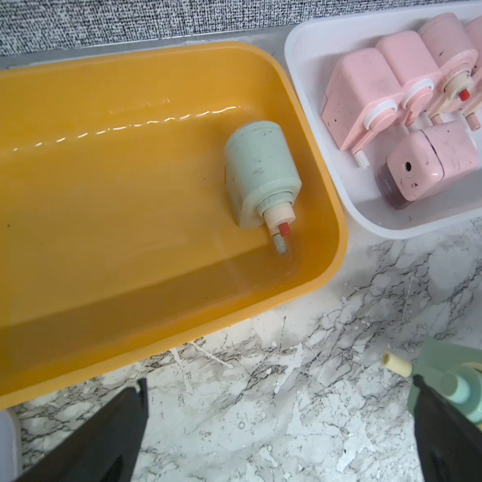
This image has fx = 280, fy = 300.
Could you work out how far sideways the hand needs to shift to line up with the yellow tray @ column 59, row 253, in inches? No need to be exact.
left by 8
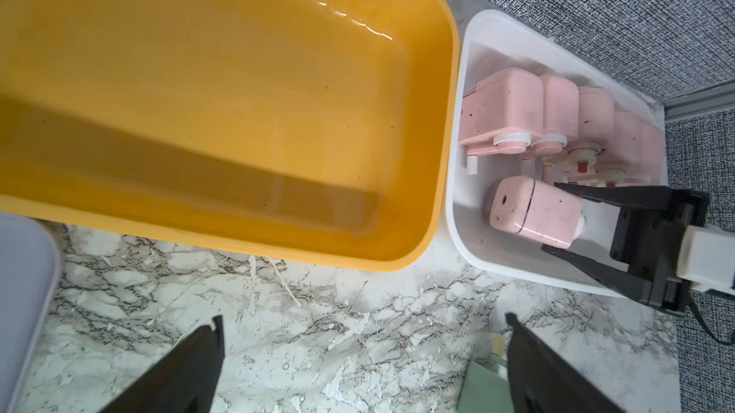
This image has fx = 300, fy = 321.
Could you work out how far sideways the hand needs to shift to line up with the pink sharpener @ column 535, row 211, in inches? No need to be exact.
right by 7
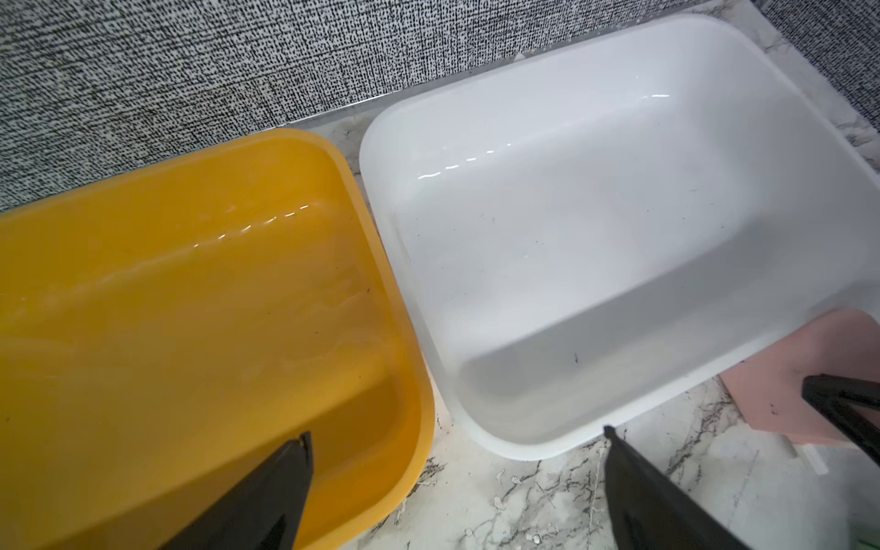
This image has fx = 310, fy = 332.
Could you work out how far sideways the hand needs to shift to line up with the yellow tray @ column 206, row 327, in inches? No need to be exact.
left by 7
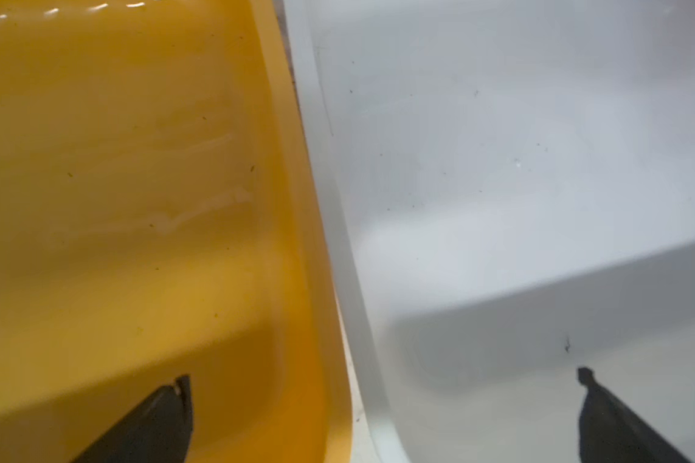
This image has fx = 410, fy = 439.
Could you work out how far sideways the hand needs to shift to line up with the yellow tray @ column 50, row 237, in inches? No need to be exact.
left by 6
